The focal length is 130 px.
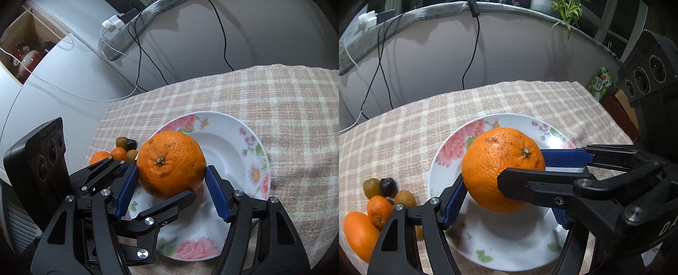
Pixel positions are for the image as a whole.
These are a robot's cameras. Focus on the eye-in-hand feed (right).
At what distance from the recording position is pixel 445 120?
0.189m

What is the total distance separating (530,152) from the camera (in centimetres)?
9.5

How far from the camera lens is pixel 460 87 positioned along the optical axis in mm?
386

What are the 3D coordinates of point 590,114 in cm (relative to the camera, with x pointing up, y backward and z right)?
(6.4, -27.0, 20.7)

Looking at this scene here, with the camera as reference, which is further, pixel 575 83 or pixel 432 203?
pixel 575 83

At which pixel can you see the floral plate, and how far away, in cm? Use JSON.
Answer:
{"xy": [508, 249], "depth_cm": 8.8}

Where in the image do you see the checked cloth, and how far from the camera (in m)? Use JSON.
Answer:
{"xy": [402, 137], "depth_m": 0.156}

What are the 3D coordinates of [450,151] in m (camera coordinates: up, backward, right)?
(-0.012, -0.131, -0.060)

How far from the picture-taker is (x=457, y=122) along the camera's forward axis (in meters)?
0.190

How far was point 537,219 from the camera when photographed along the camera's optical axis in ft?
0.396

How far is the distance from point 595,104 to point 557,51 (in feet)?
0.870

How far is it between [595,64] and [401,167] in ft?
2.838

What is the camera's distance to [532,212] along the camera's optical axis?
0.126 m

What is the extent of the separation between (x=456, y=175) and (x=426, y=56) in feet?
1.098

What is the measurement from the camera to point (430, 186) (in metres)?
0.100

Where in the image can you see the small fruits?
(379, 198)

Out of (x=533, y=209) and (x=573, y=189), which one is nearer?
(x=573, y=189)

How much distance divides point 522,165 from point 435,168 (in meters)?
0.086

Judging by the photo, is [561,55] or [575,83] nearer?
[575,83]

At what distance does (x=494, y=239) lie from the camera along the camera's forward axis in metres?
0.096
